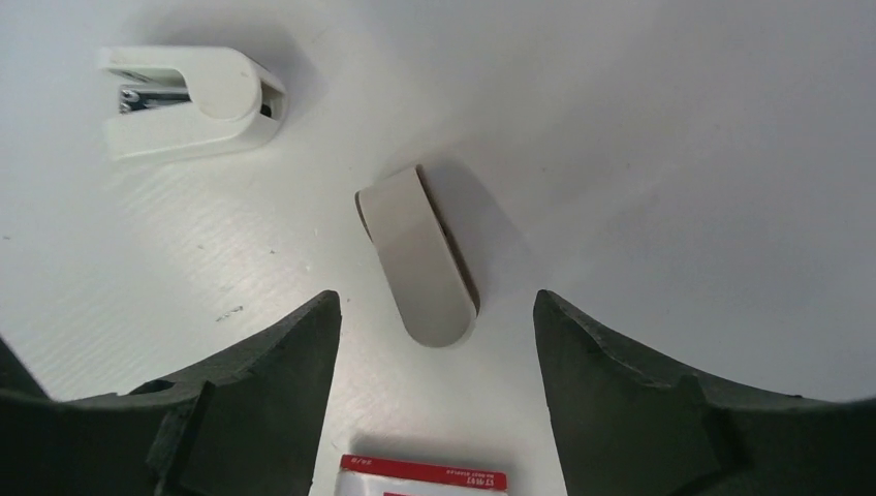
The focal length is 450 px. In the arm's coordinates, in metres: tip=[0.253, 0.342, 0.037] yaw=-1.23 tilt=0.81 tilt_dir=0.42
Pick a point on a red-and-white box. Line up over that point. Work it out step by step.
Red-and-white box: pixel (372, 475)
Where the gripper would land: (439, 292)
Error right in the picture: about -0.026 m
Error up in the picture: about -0.073 m
Picture right, in the arm's axes = (cos(yaw), sin(yaw)) = (cos(-1.23), sin(-1.23)) = (0.334, -0.942)
Picture up, in the arm's axes = (-sin(yaw), cos(yaw)) = (0.942, 0.334)
Move = error right * picture right + error up * picture up = -0.026 * (0.334, -0.942) + (-0.073) * (0.942, 0.334) = (-0.077, 0.000) m
New position = tip + move = (0.253, 0.342) + (-0.077, 0.000) = (0.176, 0.342) m
Distance to move = sqrt((-0.077)^2 + 0.000^2) = 0.077 m
Lined up to begin with (within 0.02 m)? 0.077 >= 0.02, so no
